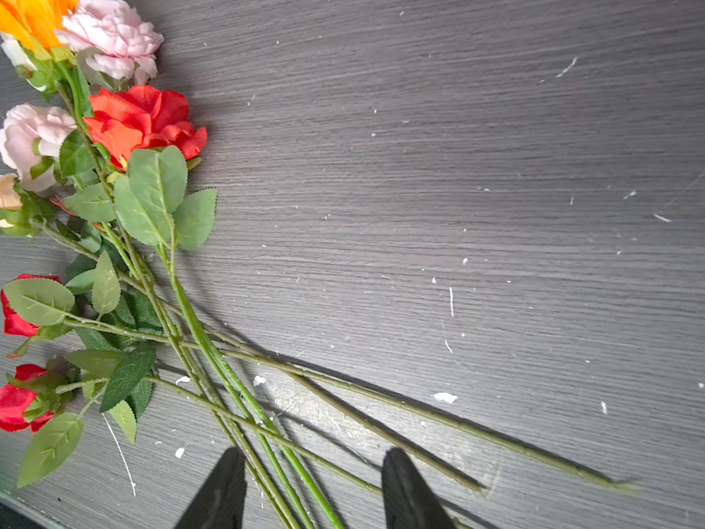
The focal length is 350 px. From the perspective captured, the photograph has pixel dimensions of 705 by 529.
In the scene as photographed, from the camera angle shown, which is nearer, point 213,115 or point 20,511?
point 213,115

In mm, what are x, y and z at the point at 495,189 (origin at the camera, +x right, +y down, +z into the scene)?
(83, -42, 217)

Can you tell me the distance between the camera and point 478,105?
0.218 m

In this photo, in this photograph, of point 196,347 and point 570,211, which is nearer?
point 570,211

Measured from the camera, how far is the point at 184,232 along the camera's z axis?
263 mm

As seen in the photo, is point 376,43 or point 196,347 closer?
point 376,43

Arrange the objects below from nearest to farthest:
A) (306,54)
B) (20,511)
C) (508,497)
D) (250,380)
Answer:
1. (508,497)
2. (306,54)
3. (250,380)
4. (20,511)

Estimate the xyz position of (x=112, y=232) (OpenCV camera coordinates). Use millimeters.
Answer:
(-210, -26, 284)

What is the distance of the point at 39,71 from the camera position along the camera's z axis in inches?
10.67

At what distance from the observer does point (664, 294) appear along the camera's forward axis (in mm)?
197

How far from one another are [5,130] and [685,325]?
47.0cm

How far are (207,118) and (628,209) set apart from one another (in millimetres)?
284

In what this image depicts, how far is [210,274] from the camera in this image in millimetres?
275

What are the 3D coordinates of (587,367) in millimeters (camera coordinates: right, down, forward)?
(129, 54, 207)

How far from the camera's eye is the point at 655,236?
0.648 feet

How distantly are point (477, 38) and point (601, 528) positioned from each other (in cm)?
27.1

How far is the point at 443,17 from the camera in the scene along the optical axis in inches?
8.73

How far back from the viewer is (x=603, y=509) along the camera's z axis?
0.207 meters

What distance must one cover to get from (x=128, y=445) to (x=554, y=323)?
1.185ft

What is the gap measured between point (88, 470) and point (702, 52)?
1.772 ft

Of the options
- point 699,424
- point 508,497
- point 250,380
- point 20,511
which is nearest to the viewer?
point 699,424

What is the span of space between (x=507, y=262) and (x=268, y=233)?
0.535 feet

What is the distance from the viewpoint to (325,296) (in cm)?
24.8
